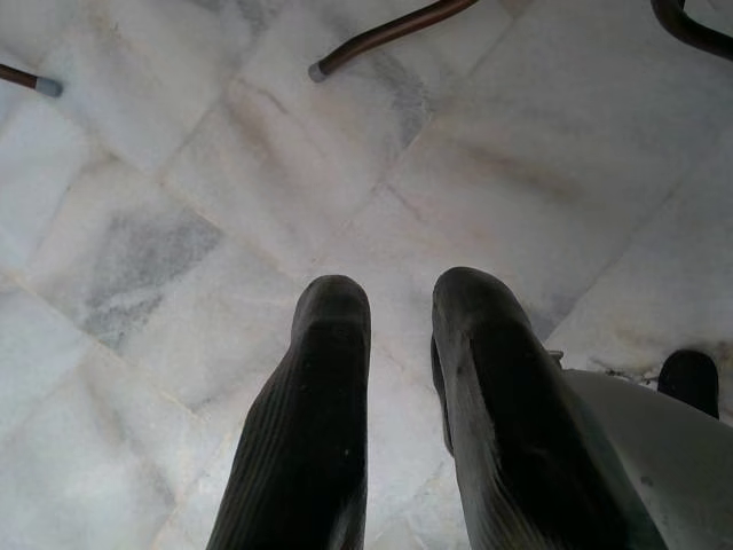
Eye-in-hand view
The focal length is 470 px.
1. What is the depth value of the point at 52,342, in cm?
Around 69.3 cm.
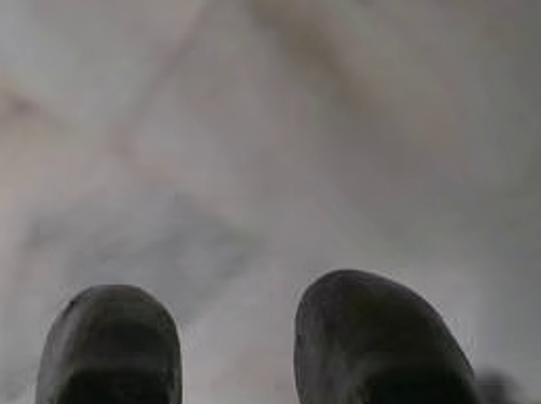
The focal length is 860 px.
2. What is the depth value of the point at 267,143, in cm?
Around 64.4 cm.
